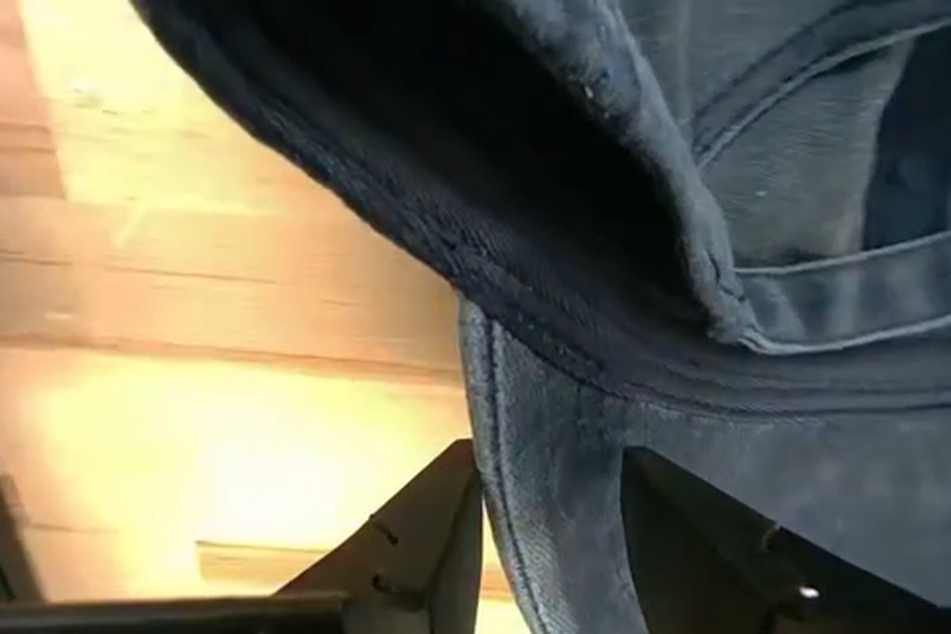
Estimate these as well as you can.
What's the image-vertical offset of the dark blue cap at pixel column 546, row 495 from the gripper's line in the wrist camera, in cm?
Down 0.5 centimetres
